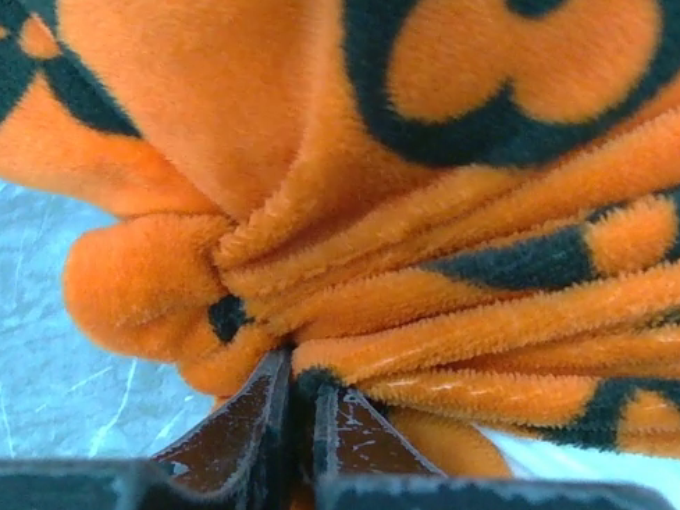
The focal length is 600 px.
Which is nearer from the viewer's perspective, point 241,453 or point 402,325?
point 241,453

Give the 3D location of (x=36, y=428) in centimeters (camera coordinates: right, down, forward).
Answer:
(-18.4, 10.5, 35.5)

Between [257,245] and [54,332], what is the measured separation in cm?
30.2

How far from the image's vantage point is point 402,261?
117 millimetres

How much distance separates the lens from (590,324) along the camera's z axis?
4.17 inches

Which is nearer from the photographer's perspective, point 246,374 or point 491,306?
point 491,306

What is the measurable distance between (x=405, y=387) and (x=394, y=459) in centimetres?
3.7

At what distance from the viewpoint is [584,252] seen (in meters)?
0.105

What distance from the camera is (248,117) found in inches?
4.08

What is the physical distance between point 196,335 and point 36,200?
0.302 meters

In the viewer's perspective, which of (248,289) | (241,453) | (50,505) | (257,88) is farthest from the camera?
(248,289)

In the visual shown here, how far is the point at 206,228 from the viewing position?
12.0cm

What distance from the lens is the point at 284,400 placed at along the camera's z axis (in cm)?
10.7

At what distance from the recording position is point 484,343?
0.360 feet

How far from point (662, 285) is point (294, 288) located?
68mm

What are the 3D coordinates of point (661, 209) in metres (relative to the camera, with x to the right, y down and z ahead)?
(0.055, -0.008, 0.102)

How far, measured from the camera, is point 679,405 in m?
0.107

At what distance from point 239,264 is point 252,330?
17mm

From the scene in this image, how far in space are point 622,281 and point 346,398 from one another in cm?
5.2

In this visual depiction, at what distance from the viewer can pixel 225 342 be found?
13.4 cm

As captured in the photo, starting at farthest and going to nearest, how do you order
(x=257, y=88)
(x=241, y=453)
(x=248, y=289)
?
(x=248, y=289)
(x=257, y=88)
(x=241, y=453)

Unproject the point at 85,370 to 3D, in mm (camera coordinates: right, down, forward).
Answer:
(-157, 71, 363)

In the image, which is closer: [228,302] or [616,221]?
[616,221]
